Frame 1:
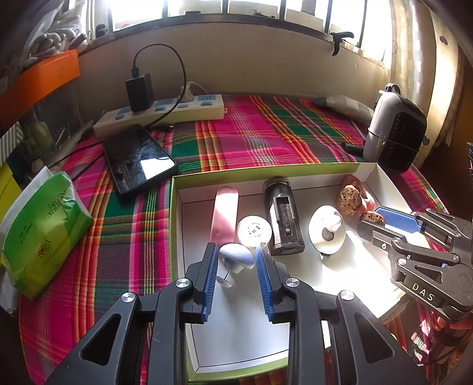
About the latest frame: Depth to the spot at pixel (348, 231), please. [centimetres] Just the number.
15.6
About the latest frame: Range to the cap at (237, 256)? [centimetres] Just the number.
11.7
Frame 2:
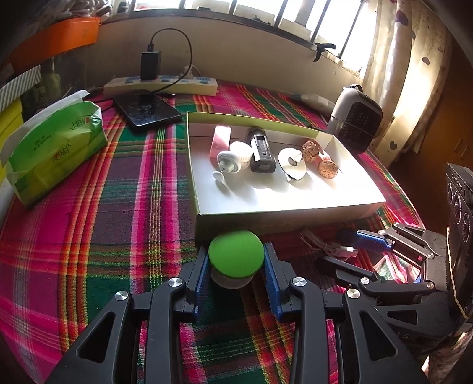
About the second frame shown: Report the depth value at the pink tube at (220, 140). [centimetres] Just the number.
18.5
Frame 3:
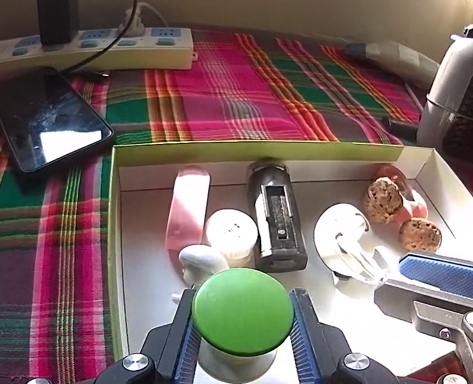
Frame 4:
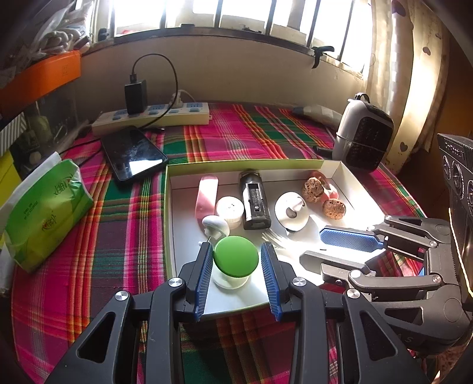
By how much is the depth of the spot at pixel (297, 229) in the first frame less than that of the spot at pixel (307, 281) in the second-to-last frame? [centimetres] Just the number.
3.6
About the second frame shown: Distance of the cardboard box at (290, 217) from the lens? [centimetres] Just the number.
13.2
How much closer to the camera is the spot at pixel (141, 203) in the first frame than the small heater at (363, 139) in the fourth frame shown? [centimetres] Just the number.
7.2
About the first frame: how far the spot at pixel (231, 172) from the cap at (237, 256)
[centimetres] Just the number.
7.0
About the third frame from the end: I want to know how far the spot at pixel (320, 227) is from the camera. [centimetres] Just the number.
17.0
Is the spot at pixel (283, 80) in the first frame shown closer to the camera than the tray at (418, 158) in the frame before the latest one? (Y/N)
N
